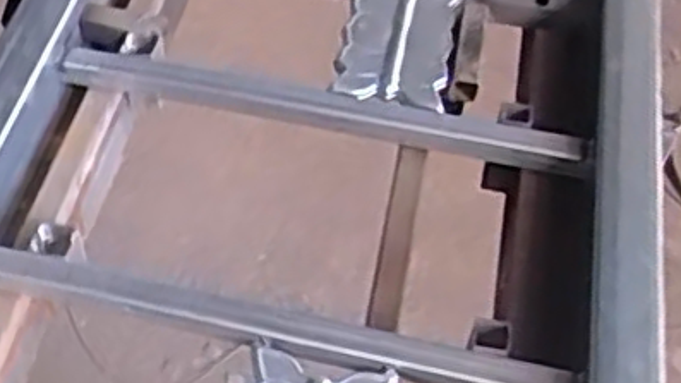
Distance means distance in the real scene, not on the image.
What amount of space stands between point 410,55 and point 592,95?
129mm

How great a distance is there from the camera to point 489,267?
1.71 meters

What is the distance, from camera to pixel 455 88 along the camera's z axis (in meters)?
0.73

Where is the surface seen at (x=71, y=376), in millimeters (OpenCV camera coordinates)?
(-420, 290, 1499)

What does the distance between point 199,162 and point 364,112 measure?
44.39 inches

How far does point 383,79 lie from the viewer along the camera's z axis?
0.72 meters

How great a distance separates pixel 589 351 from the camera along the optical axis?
0.58m

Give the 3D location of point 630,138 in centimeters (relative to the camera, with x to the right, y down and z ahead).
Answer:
(18.5, -3.3, 67.2)

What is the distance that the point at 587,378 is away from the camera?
0.57 m

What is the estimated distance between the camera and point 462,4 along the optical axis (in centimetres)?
77.9

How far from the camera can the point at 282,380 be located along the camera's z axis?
552mm

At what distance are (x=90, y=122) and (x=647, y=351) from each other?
0.40 m

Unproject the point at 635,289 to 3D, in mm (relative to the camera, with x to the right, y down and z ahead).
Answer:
(167, 57, 588)

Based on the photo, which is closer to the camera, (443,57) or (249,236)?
(443,57)

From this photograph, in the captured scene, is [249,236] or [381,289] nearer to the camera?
[381,289]

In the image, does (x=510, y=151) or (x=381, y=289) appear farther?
(x=510, y=151)

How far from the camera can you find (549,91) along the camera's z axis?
0.78 metres

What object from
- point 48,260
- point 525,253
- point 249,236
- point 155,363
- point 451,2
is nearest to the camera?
point 48,260

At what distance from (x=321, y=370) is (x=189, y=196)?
1.25 meters

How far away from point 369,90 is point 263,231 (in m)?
1.07

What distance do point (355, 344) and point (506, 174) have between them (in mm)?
212

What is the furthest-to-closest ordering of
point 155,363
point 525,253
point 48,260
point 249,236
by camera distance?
point 249,236, point 155,363, point 525,253, point 48,260

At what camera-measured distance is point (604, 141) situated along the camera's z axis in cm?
67.2
